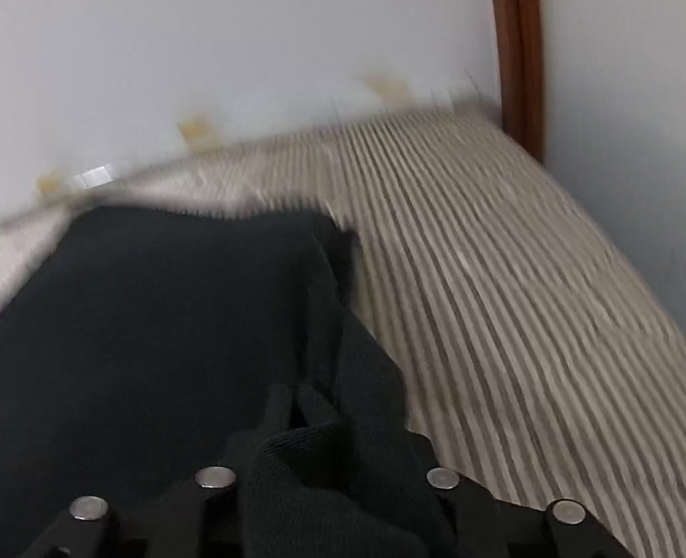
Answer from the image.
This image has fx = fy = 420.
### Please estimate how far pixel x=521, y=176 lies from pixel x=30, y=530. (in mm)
Approximately 439mm.

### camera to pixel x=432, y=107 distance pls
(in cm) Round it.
Approximately 53cm.

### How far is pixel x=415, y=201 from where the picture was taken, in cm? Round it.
Approximately 34cm.

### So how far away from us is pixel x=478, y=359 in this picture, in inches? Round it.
Approximately 8in.

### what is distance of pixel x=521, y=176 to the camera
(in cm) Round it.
Approximately 35cm.

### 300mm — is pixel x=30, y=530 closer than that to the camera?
Yes.

